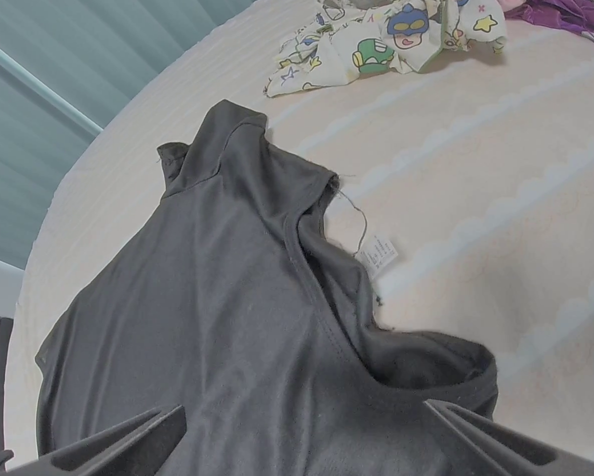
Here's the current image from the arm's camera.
the surface at (72,184) or the surface at (280,402) nearer to camera
Answer:
the surface at (280,402)
Is the surface at (209,373) or the surface at (169,54) the nearer one?
Answer:
the surface at (209,373)
How far does the surface at (462,448) lie from the point of view of this shot? Roughly is fine. Write numbers in words.
Answer:
five centimetres
If I'm looking through this camera, how far away is the surface at (459,392)? Roughly is fine. Write numbers in words.
Answer:
ten centimetres
Quick check: how far is the surface at (72,184) from the surface at (280,402)? Roughly is fine. Write numbers in words.
Answer:
one hundred fifteen centimetres
how far is it the surface at (459,392) to the surface at (209,373)
Roughly is fine. Write numbers in words.
Answer:
seventeen centimetres
